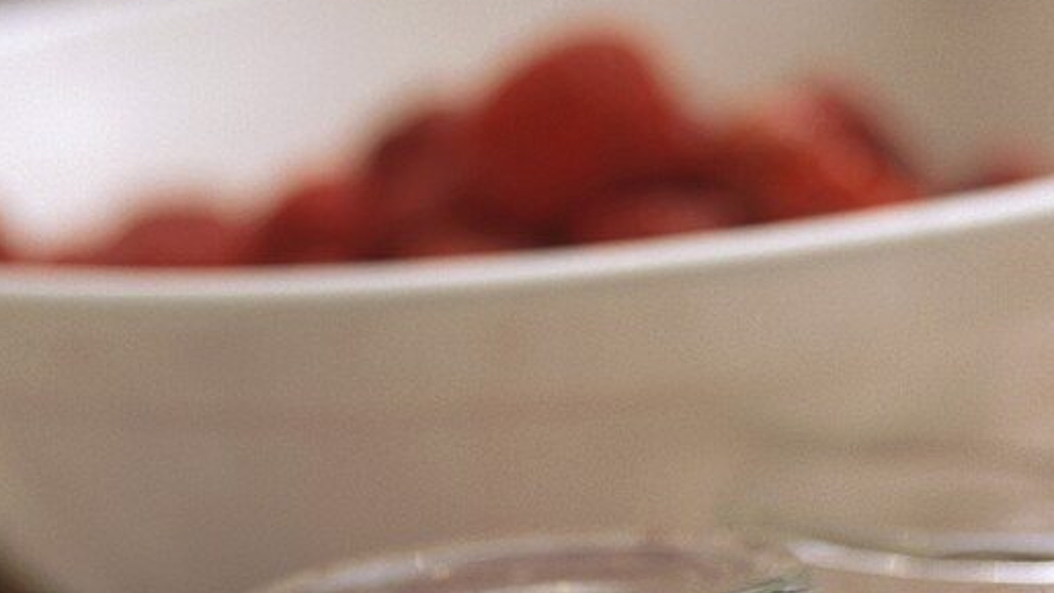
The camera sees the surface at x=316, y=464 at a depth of 48 centimeters.
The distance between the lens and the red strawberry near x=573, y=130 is 56 centimeters.
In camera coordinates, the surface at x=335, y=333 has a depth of 46 centimeters.
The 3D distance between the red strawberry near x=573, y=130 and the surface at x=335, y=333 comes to 11 centimeters.
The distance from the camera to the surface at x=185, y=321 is 46 centimeters.
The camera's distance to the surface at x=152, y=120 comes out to 69 centimeters.
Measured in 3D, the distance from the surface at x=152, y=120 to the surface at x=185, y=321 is 25 centimeters.
